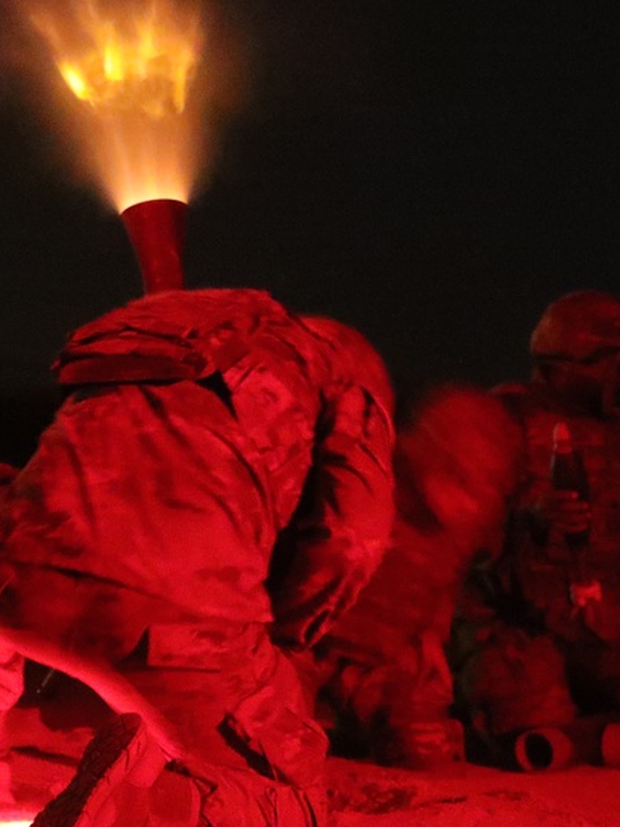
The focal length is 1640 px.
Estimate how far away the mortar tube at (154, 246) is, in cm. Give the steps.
Opposite edges: (153, 199), (153, 293)
True size ≈ 35.9 cm
Size in the image = 293 - 199 = 94 px
Depth = focal length * true size / size in the image = 1640 * 35.9 / 94 = 626.3 cm
